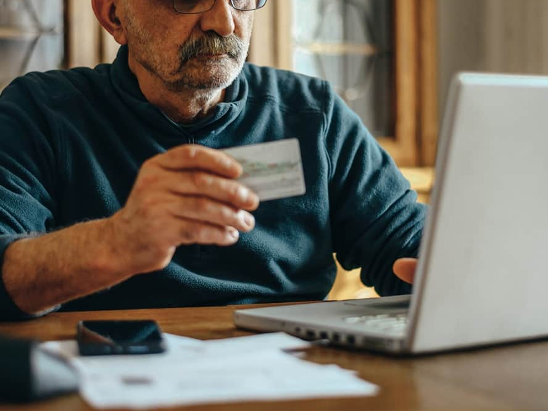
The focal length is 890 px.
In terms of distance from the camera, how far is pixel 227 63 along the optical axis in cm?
155

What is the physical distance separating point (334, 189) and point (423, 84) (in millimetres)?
1475

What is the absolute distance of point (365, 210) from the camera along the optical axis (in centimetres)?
162

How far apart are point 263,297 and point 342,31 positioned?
5.44ft

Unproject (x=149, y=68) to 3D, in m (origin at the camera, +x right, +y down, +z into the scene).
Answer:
(-0.22, -0.25, 1.59)

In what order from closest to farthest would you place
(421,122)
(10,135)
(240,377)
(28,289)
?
(240,377) < (28,289) < (10,135) < (421,122)

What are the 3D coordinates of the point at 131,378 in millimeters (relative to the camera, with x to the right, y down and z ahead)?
(-114, 139, 722)

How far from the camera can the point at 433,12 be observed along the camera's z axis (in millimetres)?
3009

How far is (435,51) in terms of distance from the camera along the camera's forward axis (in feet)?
10.2

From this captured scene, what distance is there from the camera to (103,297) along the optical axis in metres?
1.41

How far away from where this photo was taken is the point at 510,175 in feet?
2.62

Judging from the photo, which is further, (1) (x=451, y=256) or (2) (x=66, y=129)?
(2) (x=66, y=129)

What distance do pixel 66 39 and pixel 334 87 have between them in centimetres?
91

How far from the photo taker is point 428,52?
9.89 feet

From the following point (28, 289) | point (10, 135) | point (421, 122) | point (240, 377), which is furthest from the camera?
point (421, 122)

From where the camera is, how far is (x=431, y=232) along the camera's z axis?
2.52 feet

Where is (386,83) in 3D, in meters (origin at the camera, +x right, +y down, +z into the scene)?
(0.38, -0.41, 3.03)

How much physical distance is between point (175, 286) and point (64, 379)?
0.74 metres

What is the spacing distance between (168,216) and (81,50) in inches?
65.7

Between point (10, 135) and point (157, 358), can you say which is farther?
point (10, 135)

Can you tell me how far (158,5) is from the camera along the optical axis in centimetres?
159

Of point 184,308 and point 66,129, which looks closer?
point 184,308

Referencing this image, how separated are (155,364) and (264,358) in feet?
0.33
